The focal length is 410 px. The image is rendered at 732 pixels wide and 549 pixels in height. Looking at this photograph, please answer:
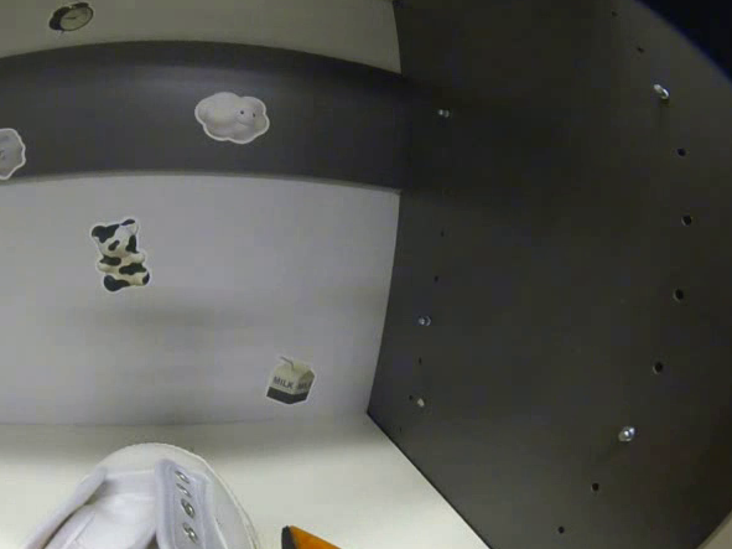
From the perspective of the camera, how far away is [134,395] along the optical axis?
231mm

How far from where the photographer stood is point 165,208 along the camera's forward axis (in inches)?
8.75

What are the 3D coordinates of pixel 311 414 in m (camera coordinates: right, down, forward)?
(-0.041, 0.128, 0.300)

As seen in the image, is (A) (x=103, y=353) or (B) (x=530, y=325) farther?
(A) (x=103, y=353)

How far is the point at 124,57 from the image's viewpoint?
0.19m

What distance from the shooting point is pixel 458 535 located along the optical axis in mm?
185

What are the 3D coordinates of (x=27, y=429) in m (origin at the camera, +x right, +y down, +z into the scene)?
(-0.242, 0.123, 0.187)

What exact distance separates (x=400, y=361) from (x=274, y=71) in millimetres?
252

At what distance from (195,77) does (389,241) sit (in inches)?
7.48

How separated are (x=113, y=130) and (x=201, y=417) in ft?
0.80

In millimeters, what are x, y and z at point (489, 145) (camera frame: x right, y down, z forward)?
(77, -86, 213)

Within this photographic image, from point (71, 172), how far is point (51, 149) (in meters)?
0.03

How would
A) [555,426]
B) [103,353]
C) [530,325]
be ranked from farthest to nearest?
[103,353] → [530,325] → [555,426]

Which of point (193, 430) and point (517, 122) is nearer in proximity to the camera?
point (517, 122)

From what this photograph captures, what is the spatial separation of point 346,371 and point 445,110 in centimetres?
23.3

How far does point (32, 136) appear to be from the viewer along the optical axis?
17.1cm

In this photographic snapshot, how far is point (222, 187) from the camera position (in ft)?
0.78

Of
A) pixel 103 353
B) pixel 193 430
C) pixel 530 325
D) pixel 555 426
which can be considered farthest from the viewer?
pixel 193 430

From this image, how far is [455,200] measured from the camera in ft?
0.80

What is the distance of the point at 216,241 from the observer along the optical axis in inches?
9.48

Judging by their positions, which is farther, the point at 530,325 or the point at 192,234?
the point at 192,234

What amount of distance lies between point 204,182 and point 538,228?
0.640 feet

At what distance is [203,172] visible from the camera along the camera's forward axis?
229 millimetres
